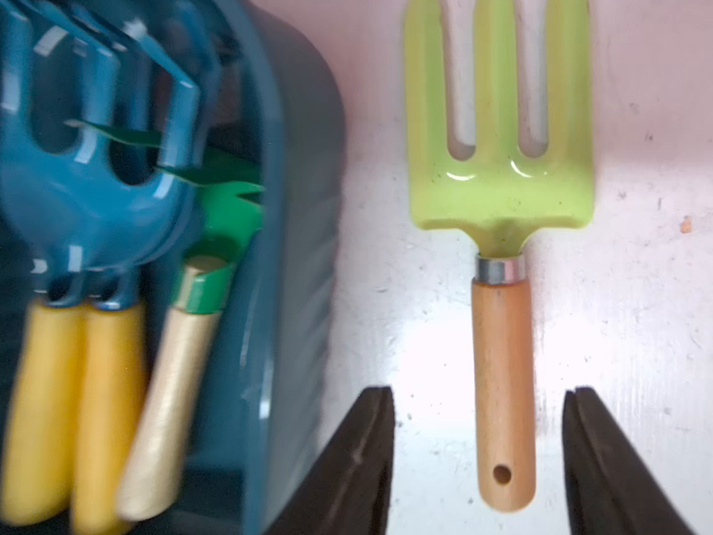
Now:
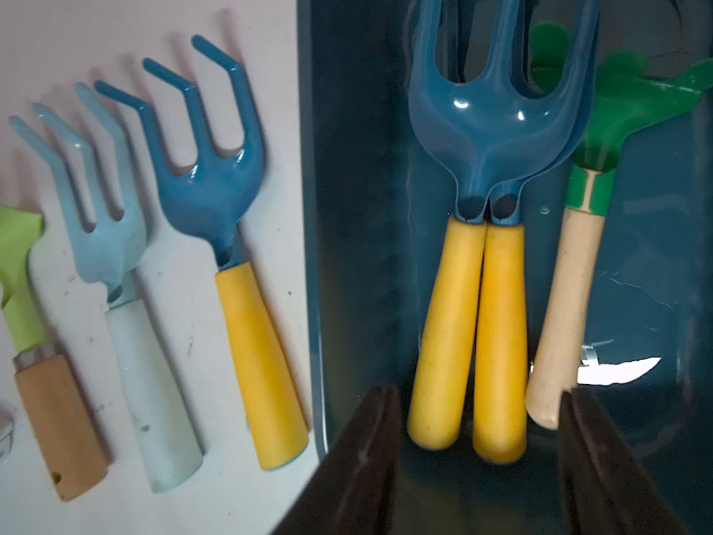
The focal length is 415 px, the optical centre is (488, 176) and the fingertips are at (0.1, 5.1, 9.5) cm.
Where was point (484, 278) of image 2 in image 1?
[83, 360]
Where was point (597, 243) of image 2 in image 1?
[207, 341]
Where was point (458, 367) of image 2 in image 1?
[49, 449]
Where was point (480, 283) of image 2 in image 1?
[78, 366]
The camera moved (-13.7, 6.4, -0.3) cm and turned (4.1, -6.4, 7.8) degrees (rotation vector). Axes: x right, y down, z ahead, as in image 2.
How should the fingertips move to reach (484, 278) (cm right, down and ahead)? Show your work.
Same point in image 1: (83, 360)
Lens distortion: small
Corrected for the turn = (83, 360) rotated by (-4.1, 6.4, -7.8) degrees = (180, 426)
Parallax in x = 180 − 484 = -304 px
Pixels from centre = 180 − 488 = -308 px
Depth = (focal length × move right − pixels from centre × move ahead) ÷ parallax = (415 × (-13.7) − (-308) × (-0.3)) ÷ (-304) = (-5685.5 − 92.4) ÷ (-304) = -5777.9 ÷ (-304) = 19.0 cm
Right of the camera ≈ -0.2 cm
Down from the camera ≈ 4.3 cm
From the fingertips = (right, down, depth) − fingertips = (-0.2, 4.3, 19.0) − (0.1, 5.1, 9.5) = (-0.3, -0.8, 9.5) cm
Would the fingertips close on that exact spot? no
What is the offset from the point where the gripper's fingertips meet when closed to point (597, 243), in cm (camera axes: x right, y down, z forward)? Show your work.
Same point in image 1: (207, 341)
Lens distortion: small
Corrected for the turn = (207, 341) rotated by (-4.1, 6.4, -7.8) degrees = (287, 398)
Parallax in x = 287 − 597 = -310 px
Pixels from centre = 287 − 488 = -201 px
Depth = (focal length × move right − pixels from centre × move ahead) ÷ parallax = (415 × (-13.7) − (-201) × (-0.3)) ÷ (-310) = (-5685.5 − 60.3) ÷ (-310) = -5745.8 ÷ (-310) = 18.5 cm
Right of the camera ≈ 4.9 cm
Down from the camera ≈ 2.8 cm
From the fingertips = (right, down, depth) − fingertips = (4.9, 2.8, 18.5) − (0.1, 5.1, 9.5) = (4.8, -2.3, 9.0) cm
Would the fingertips close on that exact spot? no
